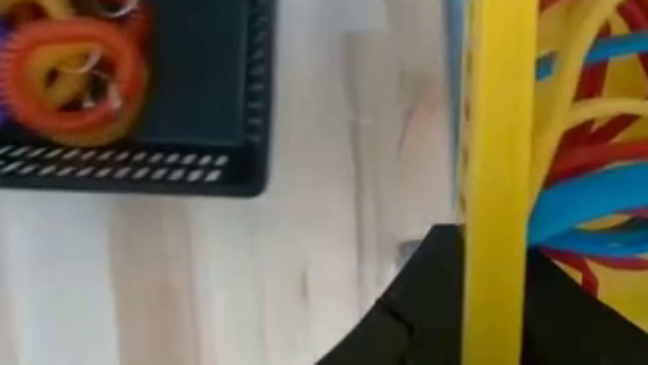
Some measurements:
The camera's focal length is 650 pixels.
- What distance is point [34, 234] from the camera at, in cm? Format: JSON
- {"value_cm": 31.0}
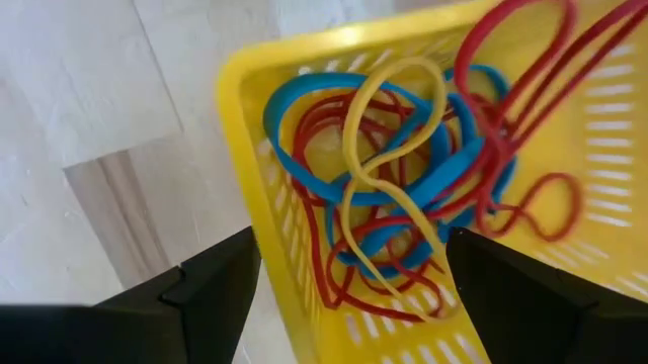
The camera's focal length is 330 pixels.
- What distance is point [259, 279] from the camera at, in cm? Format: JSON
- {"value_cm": 13.7}
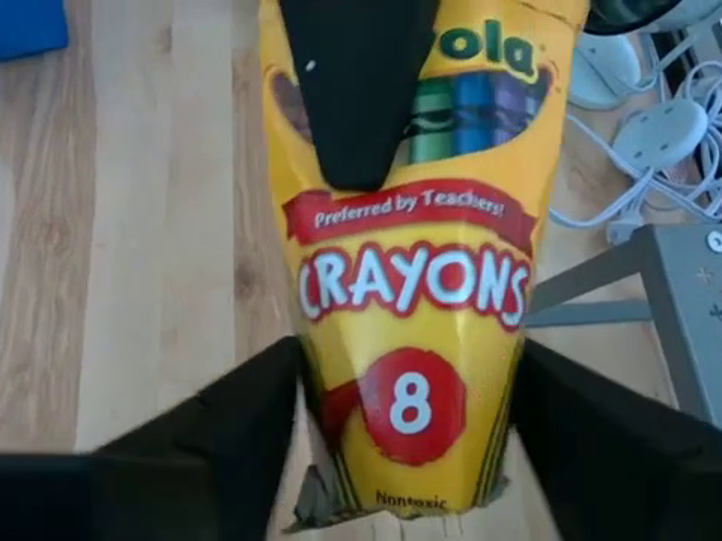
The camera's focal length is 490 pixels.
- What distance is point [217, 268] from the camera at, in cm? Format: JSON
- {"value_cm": 31.7}
